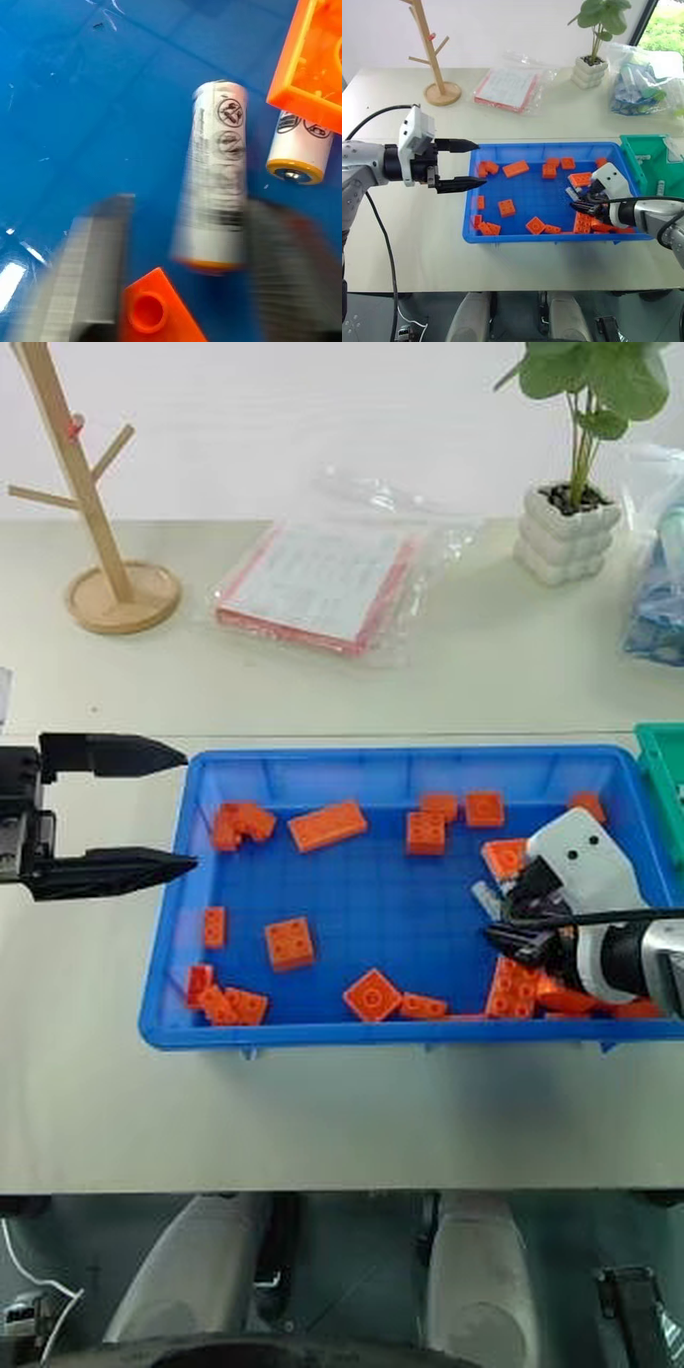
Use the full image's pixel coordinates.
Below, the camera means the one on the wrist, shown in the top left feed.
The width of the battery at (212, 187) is 1.6 centimetres.
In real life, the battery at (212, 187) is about 5.3 centimetres long.
